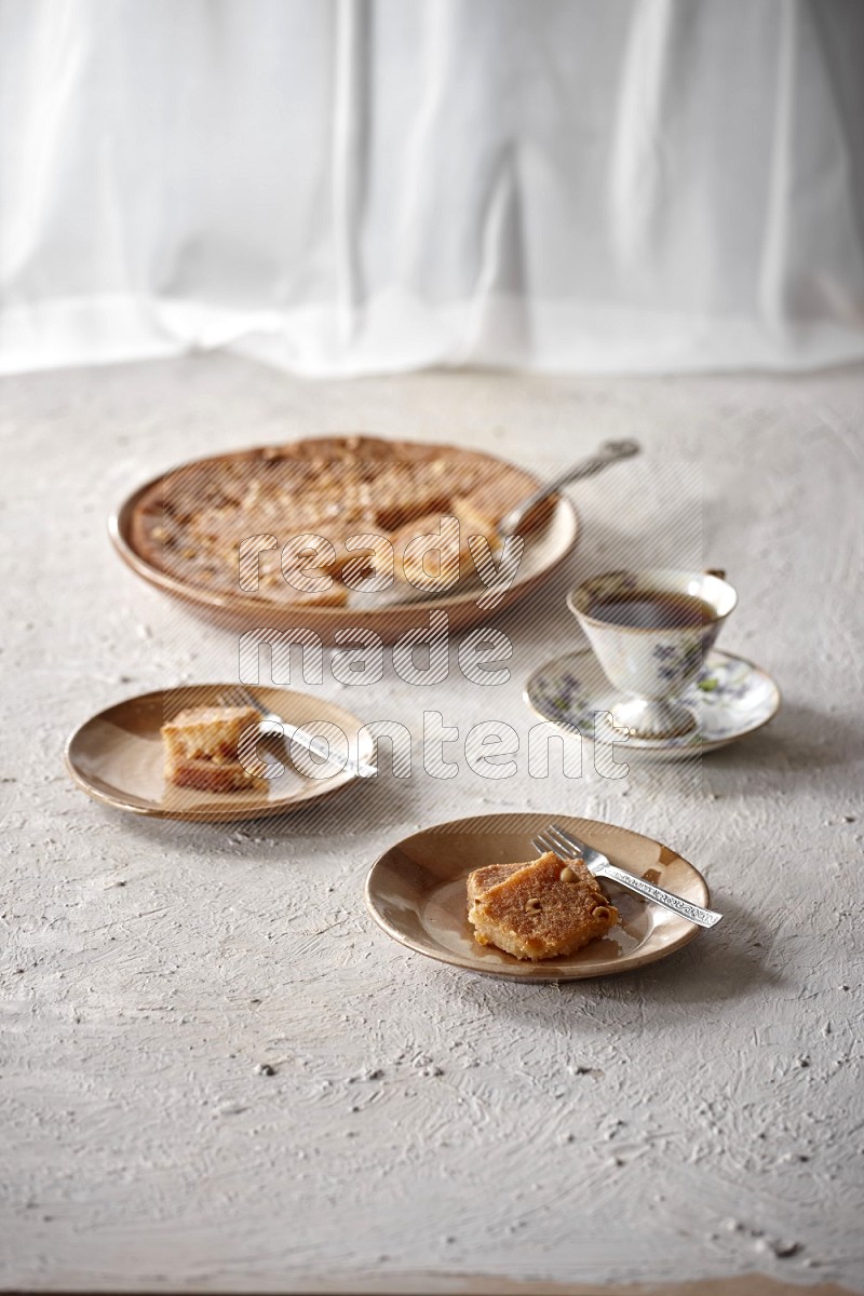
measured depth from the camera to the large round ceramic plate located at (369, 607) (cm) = 140
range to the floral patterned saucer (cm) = 131
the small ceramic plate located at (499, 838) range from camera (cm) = 116
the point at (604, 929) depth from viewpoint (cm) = 110
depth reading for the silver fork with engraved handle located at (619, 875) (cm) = 112
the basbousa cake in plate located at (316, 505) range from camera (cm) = 154
